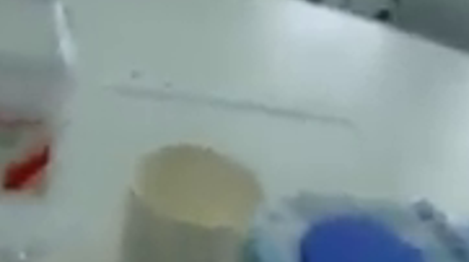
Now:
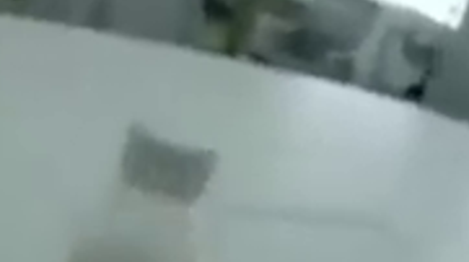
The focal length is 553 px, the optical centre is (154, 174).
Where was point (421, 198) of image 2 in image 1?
[379, 102]
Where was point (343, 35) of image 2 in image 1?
out of view
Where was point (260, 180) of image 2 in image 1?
[217, 78]
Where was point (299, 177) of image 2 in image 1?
[256, 77]
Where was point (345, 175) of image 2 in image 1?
[303, 77]
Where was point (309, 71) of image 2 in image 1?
out of view
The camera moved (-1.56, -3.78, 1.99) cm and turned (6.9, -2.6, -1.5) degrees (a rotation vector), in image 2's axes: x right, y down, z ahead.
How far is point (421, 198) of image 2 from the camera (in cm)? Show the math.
In image 1: (379, 102)
Lens distortion: too large to triangulate
Depth by eye ≈ 69.7 cm
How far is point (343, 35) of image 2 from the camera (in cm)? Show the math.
In image 1: out of view, so can't triangulate
Depth by eye ≈ 299.9 cm
